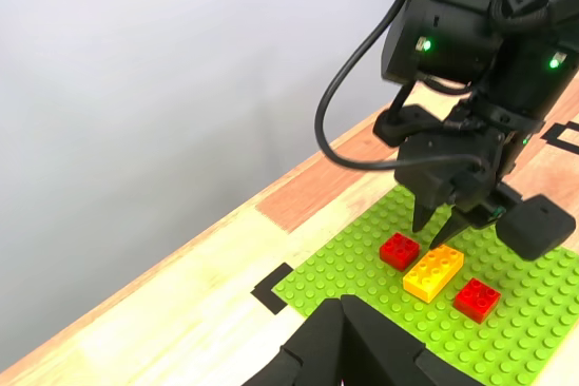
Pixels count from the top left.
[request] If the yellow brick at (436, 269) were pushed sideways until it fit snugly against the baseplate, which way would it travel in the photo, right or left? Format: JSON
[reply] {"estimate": "right"}
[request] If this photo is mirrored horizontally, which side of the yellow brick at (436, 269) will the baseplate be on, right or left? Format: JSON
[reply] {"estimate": "left"}
